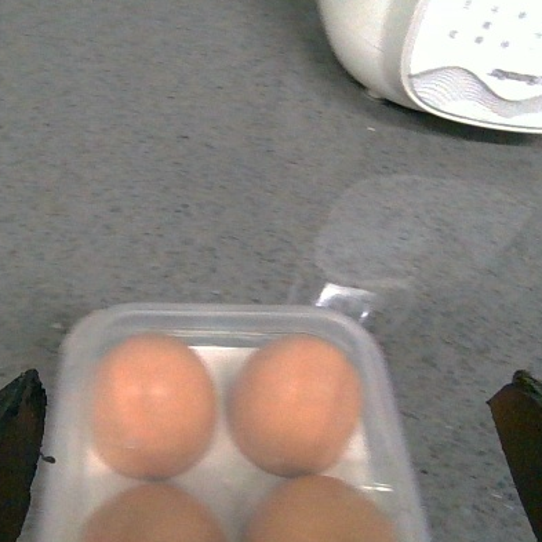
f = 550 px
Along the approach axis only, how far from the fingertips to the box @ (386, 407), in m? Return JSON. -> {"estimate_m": 0.061}
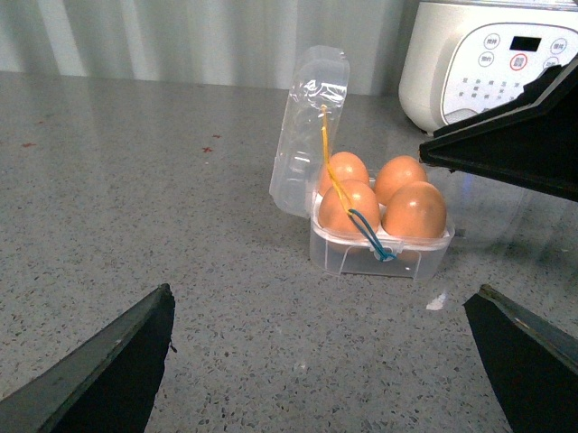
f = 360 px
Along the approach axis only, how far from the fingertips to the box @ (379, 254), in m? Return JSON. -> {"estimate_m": 0.112}
